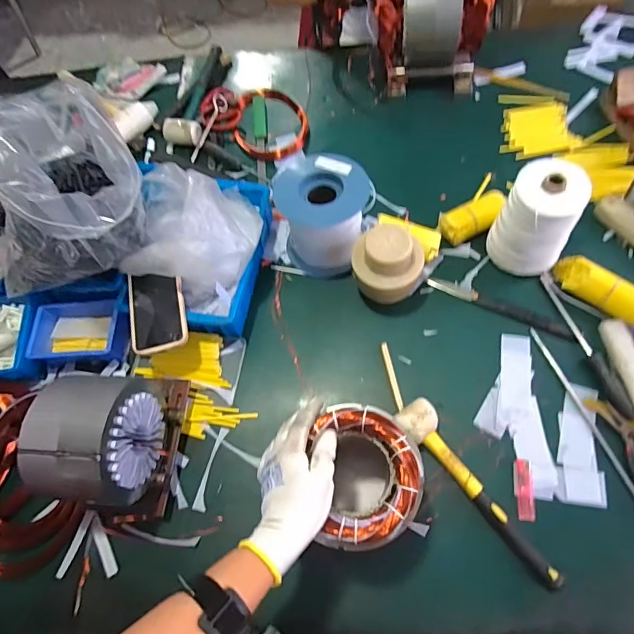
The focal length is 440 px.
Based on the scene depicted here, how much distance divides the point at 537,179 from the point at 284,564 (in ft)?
1.956

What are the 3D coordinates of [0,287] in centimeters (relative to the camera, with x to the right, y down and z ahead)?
(-52.8, -5.0, 74.8)

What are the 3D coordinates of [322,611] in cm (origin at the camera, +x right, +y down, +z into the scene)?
(0.7, 38.5, 56.7)

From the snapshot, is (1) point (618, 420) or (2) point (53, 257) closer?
(1) point (618, 420)

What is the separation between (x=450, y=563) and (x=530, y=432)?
0.723 feet

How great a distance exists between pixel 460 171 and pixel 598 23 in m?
0.565

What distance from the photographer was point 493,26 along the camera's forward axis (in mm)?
1278

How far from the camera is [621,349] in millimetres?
652

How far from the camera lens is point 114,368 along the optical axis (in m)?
0.745

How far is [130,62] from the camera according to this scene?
1.115m

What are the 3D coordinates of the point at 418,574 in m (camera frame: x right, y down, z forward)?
(0.138, 0.349, 0.586)

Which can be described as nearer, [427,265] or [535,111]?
[427,265]

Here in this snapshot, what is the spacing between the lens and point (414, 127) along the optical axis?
0.929 meters

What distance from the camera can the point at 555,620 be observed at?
540mm

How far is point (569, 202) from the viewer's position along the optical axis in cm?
61.7

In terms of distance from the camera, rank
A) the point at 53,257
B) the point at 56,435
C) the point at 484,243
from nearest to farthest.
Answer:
1. the point at 56,435
2. the point at 53,257
3. the point at 484,243

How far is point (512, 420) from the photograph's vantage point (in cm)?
65.2

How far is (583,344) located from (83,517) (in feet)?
2.623

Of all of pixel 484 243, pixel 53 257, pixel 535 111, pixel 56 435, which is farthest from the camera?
pixel 535 111

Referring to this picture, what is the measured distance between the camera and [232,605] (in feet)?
1.179

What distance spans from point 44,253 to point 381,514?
61.2 cm

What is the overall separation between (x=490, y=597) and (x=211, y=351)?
1.761ft
